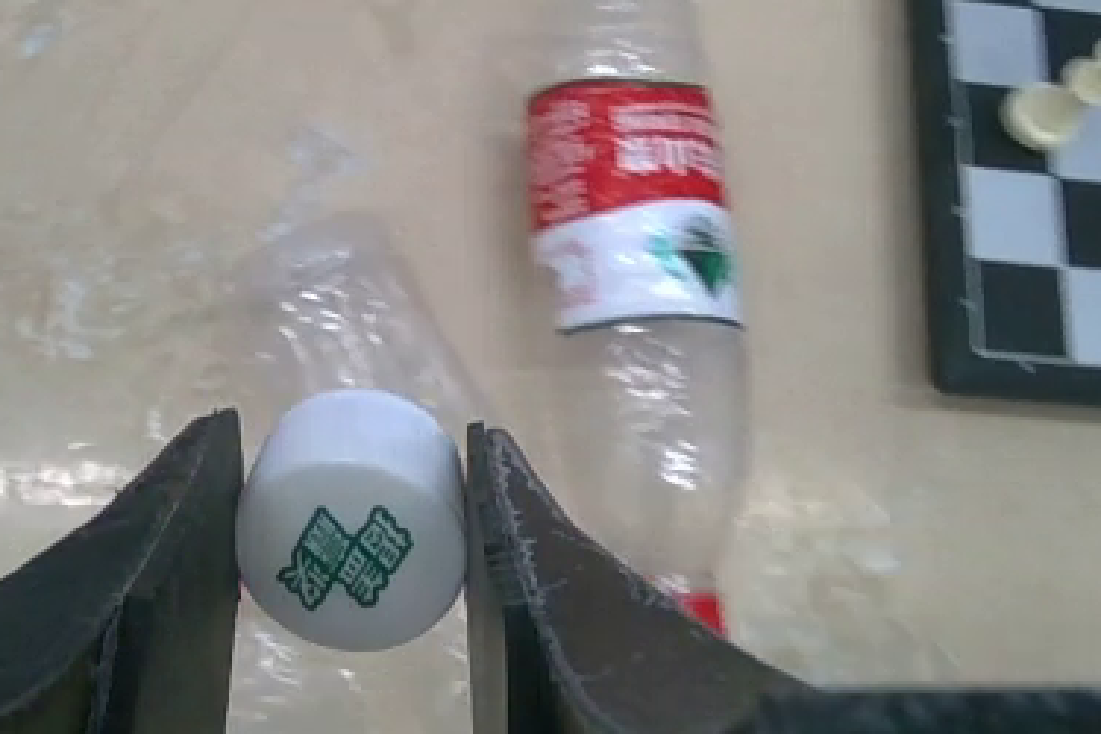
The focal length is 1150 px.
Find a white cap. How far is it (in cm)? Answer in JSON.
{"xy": [347, 527], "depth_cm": 13.3}
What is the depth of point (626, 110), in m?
0.372
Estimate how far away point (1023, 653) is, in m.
0.395
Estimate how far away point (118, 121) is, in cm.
41.4
